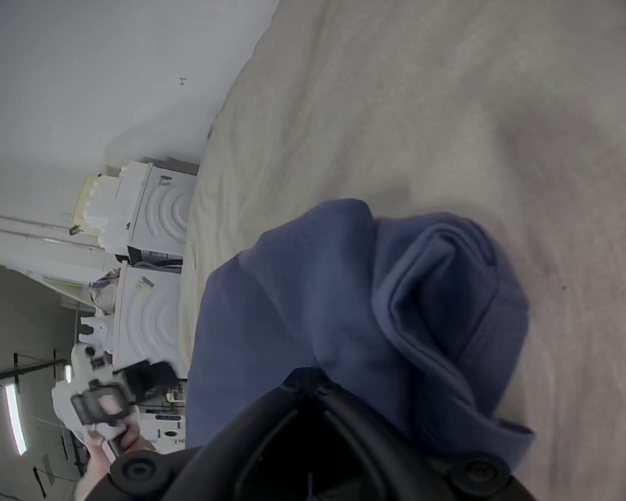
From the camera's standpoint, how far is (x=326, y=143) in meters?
0.147

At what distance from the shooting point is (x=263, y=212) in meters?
0.215

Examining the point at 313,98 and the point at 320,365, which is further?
the point at 313,98

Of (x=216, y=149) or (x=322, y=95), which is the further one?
(x=216, y=149)

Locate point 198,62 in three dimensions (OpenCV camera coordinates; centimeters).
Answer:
(-51.4, -85.9, 83.5)

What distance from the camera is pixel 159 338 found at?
102.9cm

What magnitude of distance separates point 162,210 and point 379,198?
1.469 metres

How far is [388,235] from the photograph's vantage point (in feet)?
0.288

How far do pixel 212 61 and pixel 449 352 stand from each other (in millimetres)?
1273

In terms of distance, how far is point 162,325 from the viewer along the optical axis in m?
1.060

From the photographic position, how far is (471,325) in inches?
2.63

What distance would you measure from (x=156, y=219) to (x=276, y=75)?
1263mm

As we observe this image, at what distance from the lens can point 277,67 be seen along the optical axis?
0.271m

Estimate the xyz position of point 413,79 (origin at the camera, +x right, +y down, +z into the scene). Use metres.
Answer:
(0.047, -0.081, 0.093)

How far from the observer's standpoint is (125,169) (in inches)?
48.21

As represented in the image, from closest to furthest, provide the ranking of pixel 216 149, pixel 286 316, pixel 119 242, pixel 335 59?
pixel 286 316, pixel 335 59, pixel 216 149, pixel 119 242

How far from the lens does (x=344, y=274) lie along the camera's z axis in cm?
9.0

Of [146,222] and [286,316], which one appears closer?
[286,316]

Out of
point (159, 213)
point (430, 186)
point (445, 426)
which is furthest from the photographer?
point (159, 213)

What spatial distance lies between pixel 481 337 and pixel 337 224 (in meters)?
0.066

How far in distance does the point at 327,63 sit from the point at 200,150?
1508 millimetres

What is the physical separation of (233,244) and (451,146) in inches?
9.79

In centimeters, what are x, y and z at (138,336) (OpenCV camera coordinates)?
(-86.5, 41.3, 97.2)
